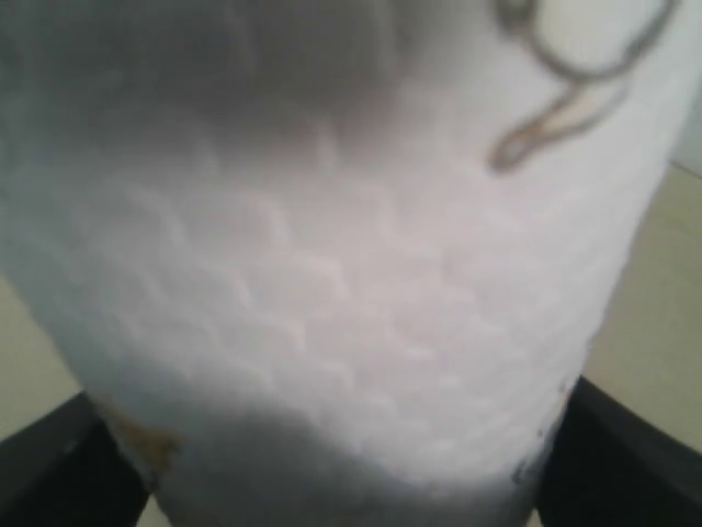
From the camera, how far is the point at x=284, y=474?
6.5 centimeters.
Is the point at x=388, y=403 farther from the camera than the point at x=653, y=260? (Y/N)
N.
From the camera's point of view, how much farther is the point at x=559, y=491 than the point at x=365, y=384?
2.8 centimeters.
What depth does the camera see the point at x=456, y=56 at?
4.3 centimeters.
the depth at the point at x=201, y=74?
4.3 centimeters.
